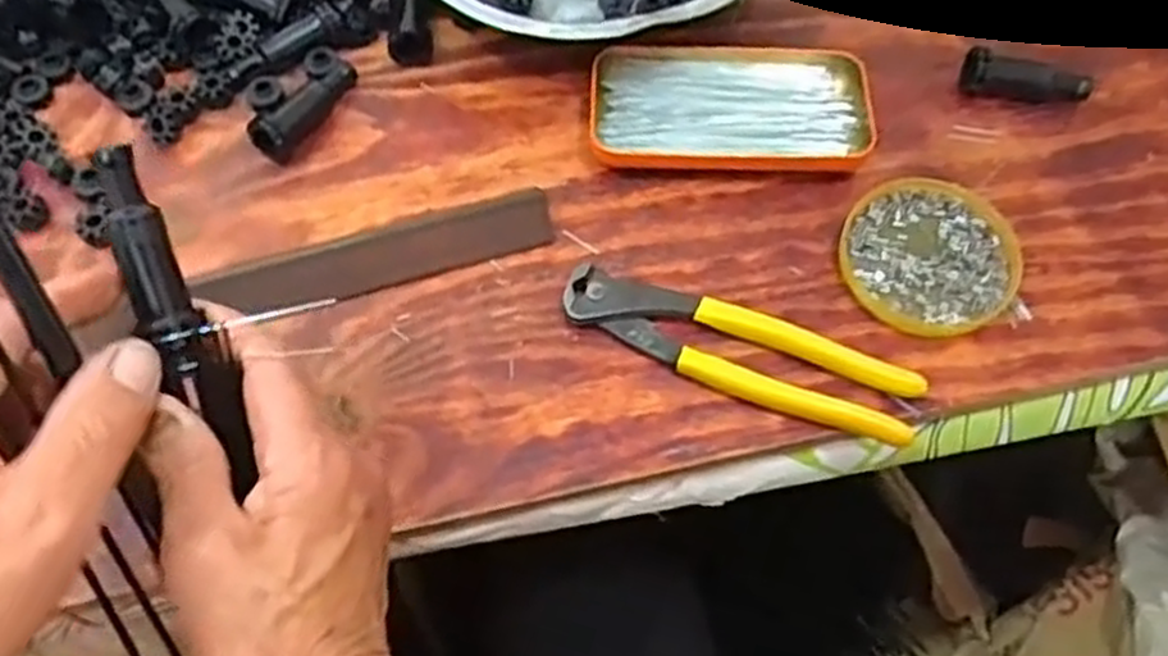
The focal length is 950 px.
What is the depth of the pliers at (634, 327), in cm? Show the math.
Opposite edges: (569, 276), (911, 441)
Actual size across the line of sight ≈ 17.4 cm
Size in the image = √((911 - 569)² + (441 - 276)²) = 380 px
Depth = focal length · actual size / size in the image = 950 · 17.4 / 380 = 43.5 cm
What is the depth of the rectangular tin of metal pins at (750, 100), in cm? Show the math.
Opposite edges: (589, 107), (873, 110)
Actual size across the line of sight ≈ 15.1 cm
Size in the image = √((873 - 589)² + (110 - 107)²) = 284 px
Depth = focal length · actual size / size in the image = 950 · 15.1 / 284 = 50.5 cm
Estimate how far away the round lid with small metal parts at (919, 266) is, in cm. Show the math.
Opposite edges: (838, 256), (1022, 256)
Actual size across the line of sight ≈ 9.1 cm
Size in the image = 1022 - 838 = 184 px
Depth = focal length · actual size / size in the image = 950 · 9.1 / 184 = 47.0 cm
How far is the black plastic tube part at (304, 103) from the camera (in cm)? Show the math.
Opposite edges: (339, 57), (256, 147)
Actual size across the line of sight ≈ 6.5 cm
Size in the image = √((339 - 256)² + (147 - 57)²) = 122 px
Depth = focal length · actual size / size in the image = 950 · 6.5 / 122 = 50.6 cm
